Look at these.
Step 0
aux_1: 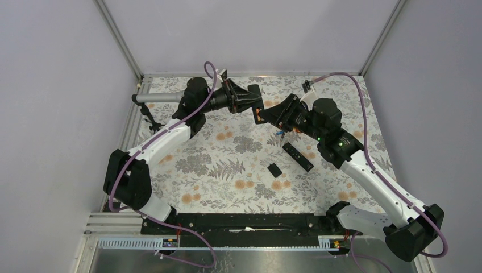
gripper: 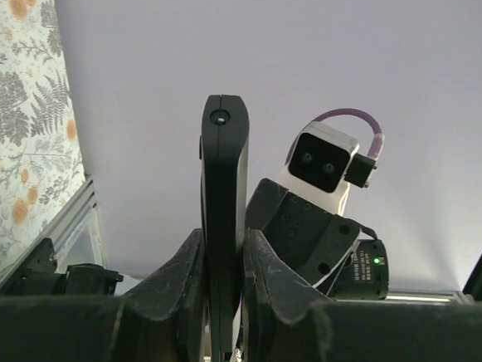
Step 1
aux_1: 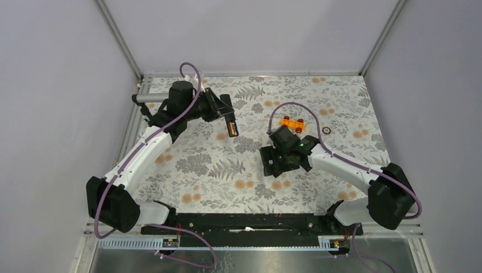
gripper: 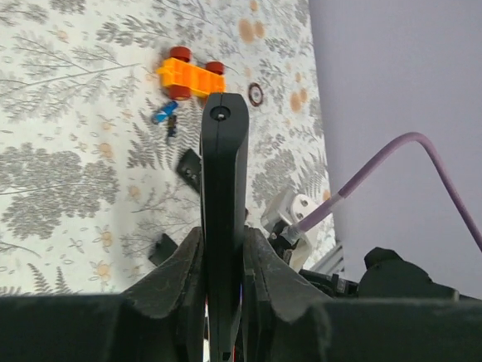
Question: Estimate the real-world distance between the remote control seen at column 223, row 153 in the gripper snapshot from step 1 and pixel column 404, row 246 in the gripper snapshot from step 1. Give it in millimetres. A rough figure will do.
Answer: 805 mm.

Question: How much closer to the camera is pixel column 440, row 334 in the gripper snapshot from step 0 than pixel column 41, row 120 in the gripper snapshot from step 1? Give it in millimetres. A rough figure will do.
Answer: 303 mm.

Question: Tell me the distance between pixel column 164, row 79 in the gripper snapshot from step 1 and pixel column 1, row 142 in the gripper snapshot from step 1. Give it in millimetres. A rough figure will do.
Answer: 201 mm.

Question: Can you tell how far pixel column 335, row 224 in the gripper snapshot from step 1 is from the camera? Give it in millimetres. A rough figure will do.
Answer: 881 mm.

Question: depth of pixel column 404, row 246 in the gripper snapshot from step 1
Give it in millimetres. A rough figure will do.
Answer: 793 mm.

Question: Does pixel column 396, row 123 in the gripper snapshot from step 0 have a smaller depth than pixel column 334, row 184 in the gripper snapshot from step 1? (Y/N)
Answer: Y.

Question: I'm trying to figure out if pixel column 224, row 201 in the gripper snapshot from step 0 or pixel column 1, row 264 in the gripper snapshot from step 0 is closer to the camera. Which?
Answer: Pixel column 224, row 201 in the gripper snapshot from step 0.

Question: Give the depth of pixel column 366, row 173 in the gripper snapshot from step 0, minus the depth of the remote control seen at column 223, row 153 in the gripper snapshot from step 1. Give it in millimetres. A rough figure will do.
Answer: 165 mm.

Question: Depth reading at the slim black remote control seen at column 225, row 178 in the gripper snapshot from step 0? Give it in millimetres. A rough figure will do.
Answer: 94 mm.

